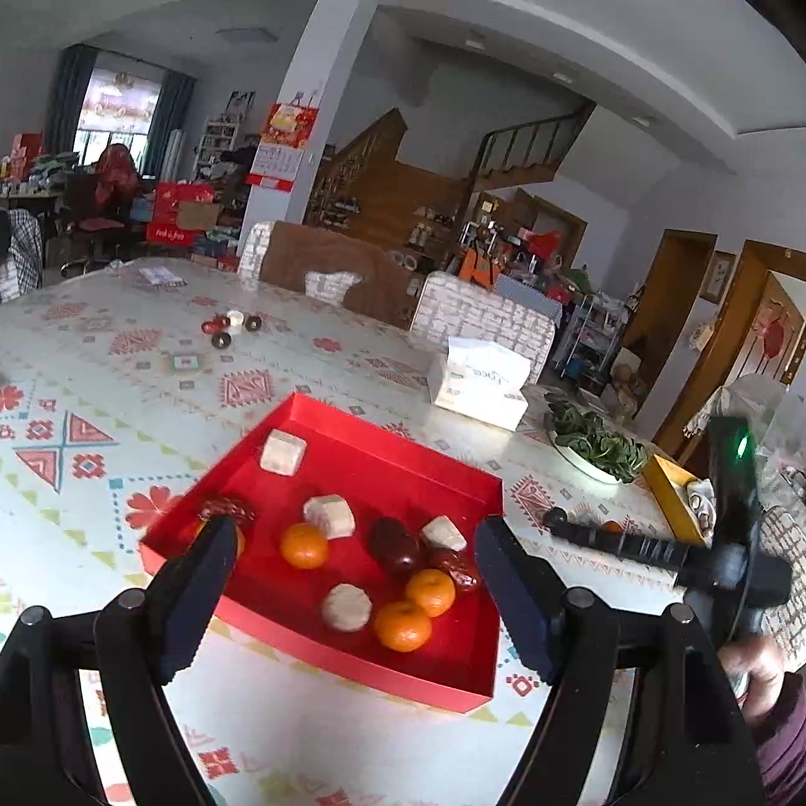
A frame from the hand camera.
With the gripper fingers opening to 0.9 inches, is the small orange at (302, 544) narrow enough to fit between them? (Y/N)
N.
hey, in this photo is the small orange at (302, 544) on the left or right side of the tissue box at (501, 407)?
Left.
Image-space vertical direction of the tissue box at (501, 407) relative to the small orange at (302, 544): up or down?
Up.
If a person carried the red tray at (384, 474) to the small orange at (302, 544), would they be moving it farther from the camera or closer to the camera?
Closer.
